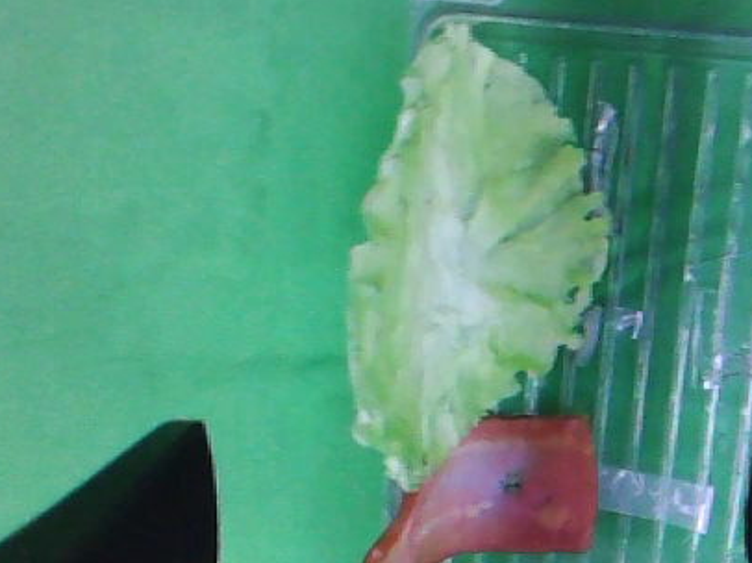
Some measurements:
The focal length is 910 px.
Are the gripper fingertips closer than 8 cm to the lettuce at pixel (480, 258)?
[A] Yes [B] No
B
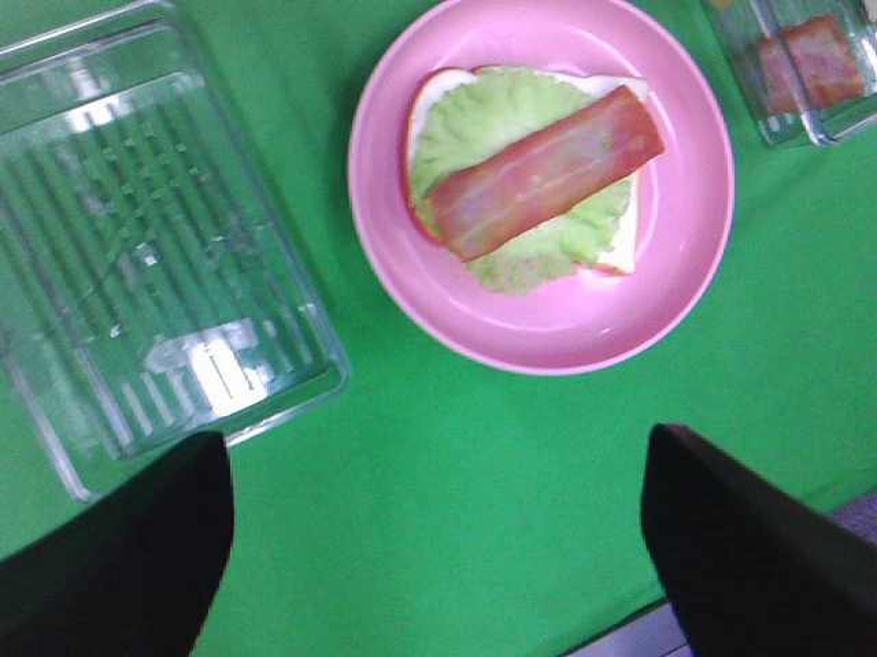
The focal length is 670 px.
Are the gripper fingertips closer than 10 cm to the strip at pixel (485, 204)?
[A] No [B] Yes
A
